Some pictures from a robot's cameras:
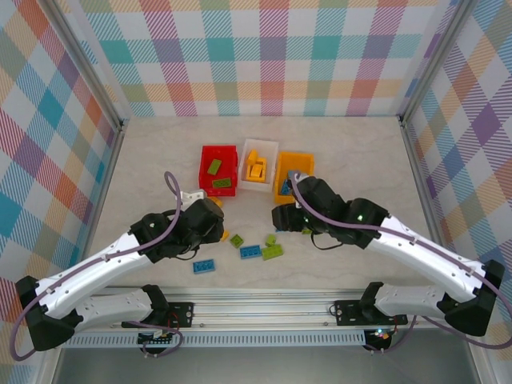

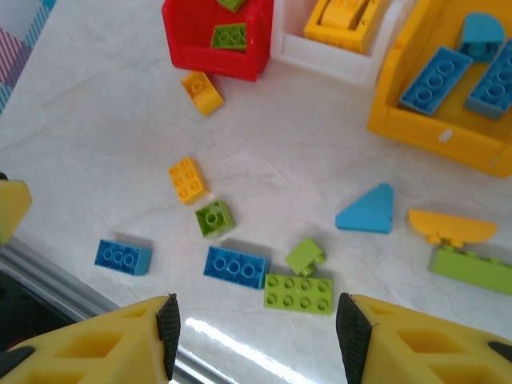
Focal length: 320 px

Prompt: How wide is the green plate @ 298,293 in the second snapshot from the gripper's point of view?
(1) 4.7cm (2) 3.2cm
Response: 2

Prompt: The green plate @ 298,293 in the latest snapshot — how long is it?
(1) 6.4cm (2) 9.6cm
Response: 1

